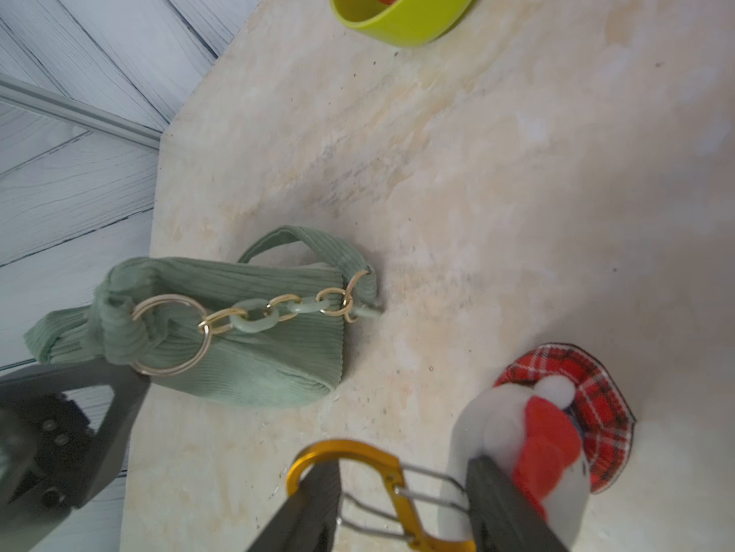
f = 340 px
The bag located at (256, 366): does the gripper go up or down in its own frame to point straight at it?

down

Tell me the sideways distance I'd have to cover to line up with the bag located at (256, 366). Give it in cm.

8.5 cm left

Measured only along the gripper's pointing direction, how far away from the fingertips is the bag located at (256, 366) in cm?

8.0 cm

